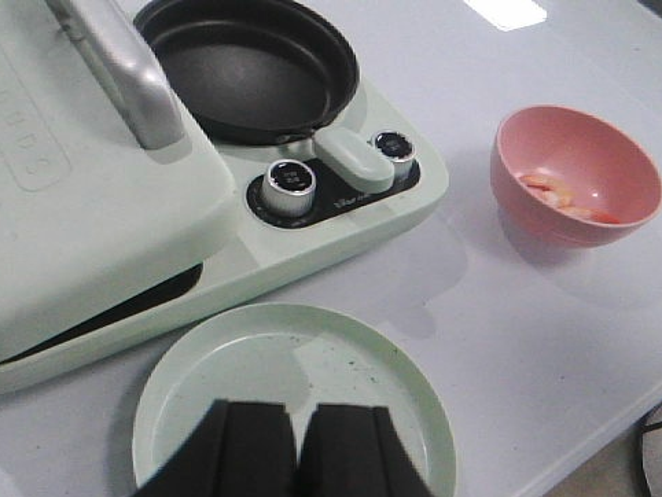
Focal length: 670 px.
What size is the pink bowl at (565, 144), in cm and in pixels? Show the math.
Physical size ≈ 13.2 cm
Edges: (490, 158), (659, 200)
Apparent size = √((659 − 490)² + (200 − 158)²) = 174 px
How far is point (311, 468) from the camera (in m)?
0.100
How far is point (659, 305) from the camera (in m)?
0.530
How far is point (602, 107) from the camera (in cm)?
67.9
